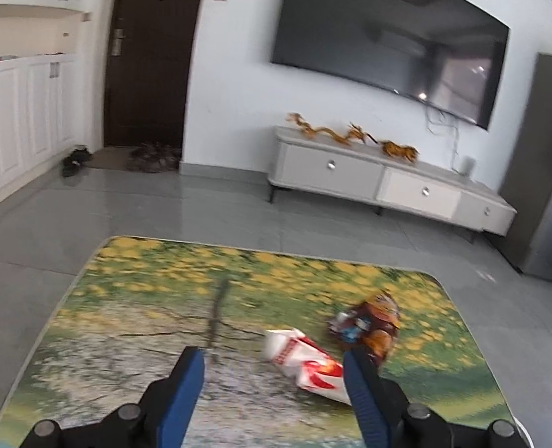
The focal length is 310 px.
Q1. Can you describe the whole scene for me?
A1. In the foreground, dark gripper fingers with blue inner sides hover over a surface printed with yellow flowers and greenery, where a red and white item and a crumpled brownish package lie. Behind it is a grey tiled floor, a low light-coloured cabinet with golden ornaments on top, and a large television on a white wall. A dark door with shoes beside it is at the back left.

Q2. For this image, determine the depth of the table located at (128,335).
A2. about 0.30 m

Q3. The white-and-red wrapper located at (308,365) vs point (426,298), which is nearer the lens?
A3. the white-and-red wrapper located at (308,365)

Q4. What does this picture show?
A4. It shows a robot gripper reaching over a flower-patterned surface with two crumpled packages on it, in a room with a television on the wall.

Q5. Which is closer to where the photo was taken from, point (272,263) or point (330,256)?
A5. point (272,263)

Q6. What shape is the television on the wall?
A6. A wide, flat rectangle

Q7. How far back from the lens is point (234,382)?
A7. about 0.28 m

